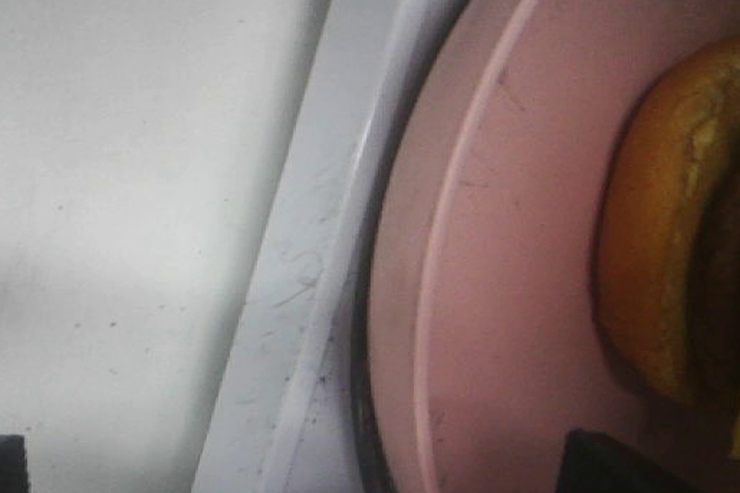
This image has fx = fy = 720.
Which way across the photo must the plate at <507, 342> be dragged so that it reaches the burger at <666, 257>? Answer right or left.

Right

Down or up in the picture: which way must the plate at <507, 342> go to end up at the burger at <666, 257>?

Up

